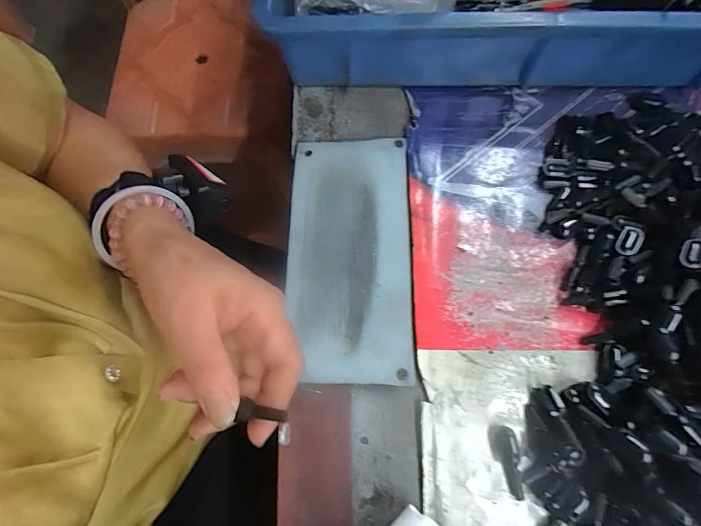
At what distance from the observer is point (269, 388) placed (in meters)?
0.218

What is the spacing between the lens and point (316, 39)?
0.999 feet

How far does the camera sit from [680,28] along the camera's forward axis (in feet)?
0.950

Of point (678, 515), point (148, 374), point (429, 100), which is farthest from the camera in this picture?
point (429, 100)

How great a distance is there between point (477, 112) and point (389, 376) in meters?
0.242

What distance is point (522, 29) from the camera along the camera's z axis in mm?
288

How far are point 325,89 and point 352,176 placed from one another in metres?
0.099

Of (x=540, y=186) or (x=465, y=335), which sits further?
(x=540, y=186)

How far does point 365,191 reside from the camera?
327 millimetres

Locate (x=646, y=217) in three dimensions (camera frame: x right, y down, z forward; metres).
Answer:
(0.217, -0.034, 0.296)

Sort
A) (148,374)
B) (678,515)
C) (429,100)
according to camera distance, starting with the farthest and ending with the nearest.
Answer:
(429,100)
(148,374)
(678,515)

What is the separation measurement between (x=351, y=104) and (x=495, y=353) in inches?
9.71

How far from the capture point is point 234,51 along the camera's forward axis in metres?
0.637

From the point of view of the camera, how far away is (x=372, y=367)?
286 mm

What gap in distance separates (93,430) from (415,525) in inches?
8.19

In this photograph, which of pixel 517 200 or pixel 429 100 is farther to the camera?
pixel 429 100

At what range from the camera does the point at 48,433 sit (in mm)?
241

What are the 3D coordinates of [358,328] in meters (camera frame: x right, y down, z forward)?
(0.006, 0.048, 0.294)

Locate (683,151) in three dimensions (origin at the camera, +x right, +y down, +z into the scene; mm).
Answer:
(249, -83, 302)

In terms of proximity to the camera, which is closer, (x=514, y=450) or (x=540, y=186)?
(x=514, y=450)

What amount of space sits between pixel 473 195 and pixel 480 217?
21 mm

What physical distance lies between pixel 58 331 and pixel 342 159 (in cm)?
23.6

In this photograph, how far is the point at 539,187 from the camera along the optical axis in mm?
333
